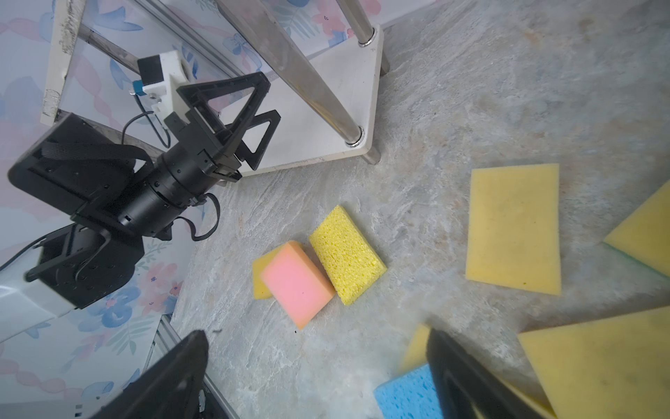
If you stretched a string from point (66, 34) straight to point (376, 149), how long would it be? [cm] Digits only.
39.9
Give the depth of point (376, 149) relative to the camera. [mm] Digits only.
377
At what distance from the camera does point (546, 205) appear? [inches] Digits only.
8.6
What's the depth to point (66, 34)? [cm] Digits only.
25.6
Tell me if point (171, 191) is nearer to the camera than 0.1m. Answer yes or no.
No
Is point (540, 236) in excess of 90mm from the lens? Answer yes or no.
Yes
